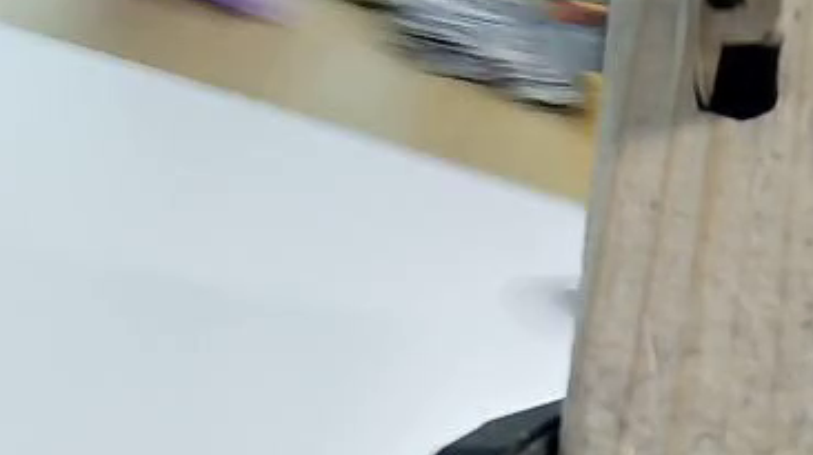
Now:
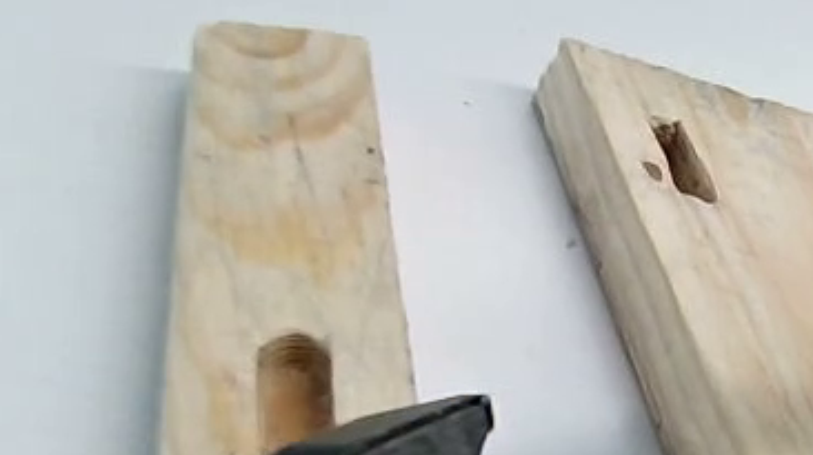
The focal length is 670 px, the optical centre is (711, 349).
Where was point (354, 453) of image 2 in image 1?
on the gripper
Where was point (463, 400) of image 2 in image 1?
on the gripper
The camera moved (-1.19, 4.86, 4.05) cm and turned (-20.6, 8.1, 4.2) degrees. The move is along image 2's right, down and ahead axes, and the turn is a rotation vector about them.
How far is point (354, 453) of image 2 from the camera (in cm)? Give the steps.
Same point in image 1: it moves with the camera, so can't triangulate
Estimated depth ~ 6.7 cm
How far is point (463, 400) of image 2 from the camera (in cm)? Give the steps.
Same point in image 1: it moves with the camera, so can't triangulate
Estimated depth ~ 9.1 cm
